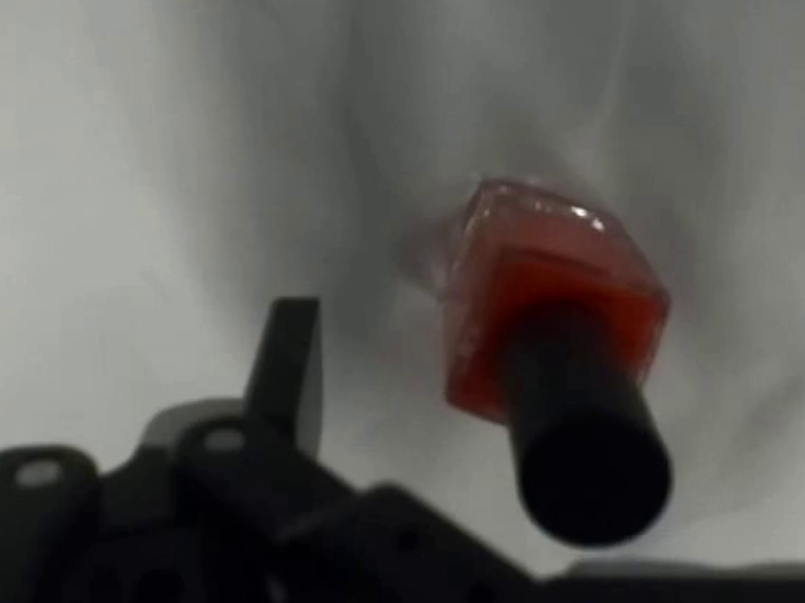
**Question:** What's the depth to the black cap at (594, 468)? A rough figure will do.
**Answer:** 0.11 meters.

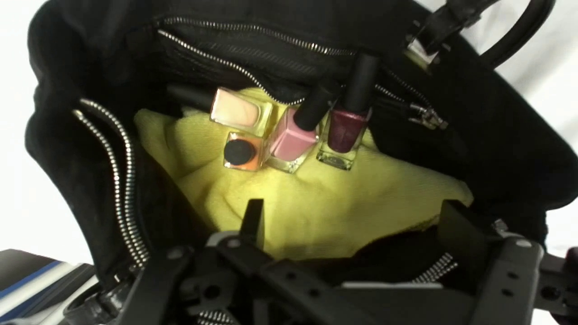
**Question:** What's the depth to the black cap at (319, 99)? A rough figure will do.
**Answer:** 0.22 meters.

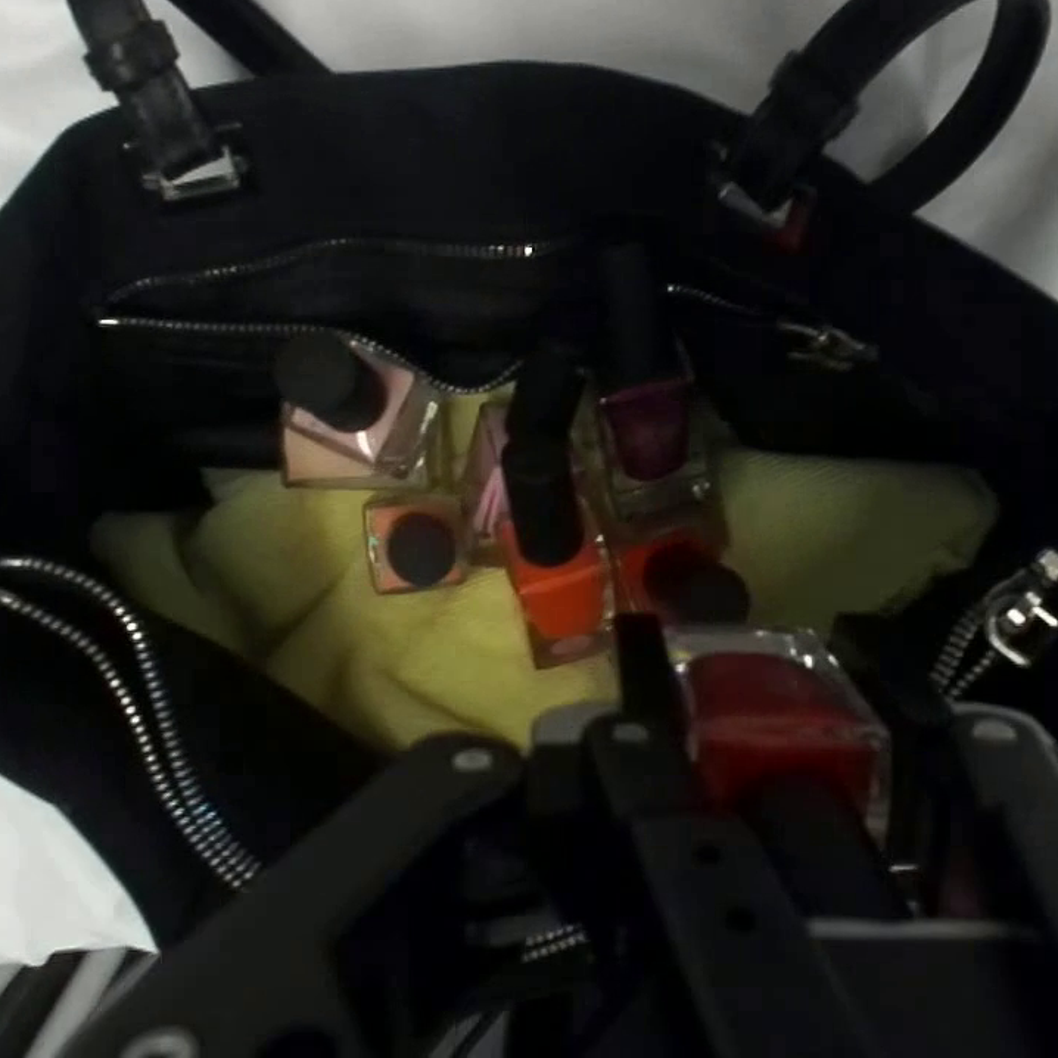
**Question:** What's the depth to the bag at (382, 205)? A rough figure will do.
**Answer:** 0.26 meters.

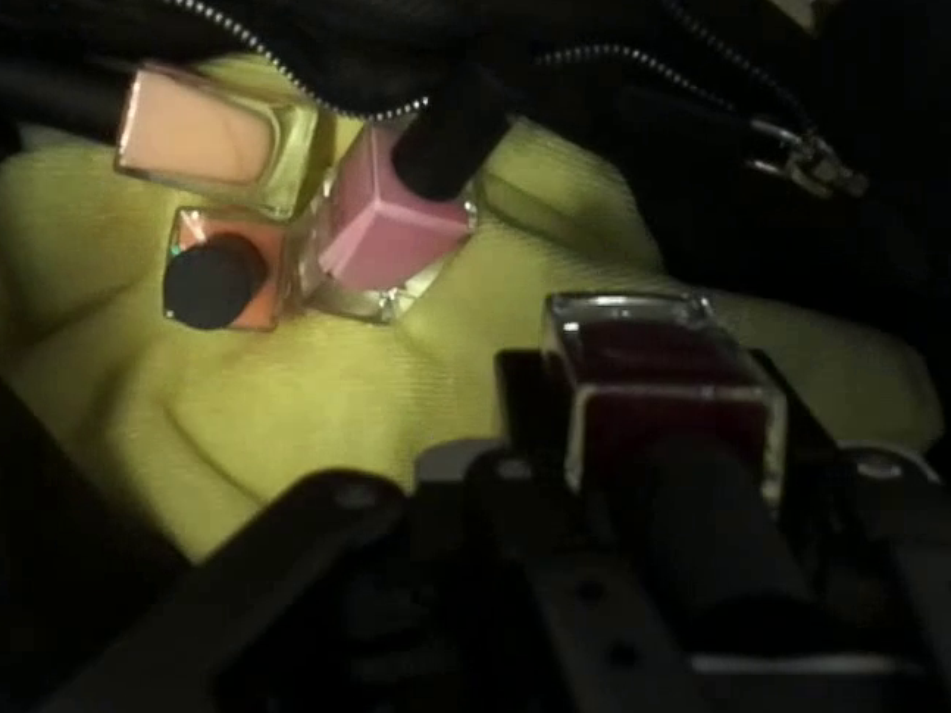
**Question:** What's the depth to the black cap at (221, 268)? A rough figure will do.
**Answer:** 0.23 meters.

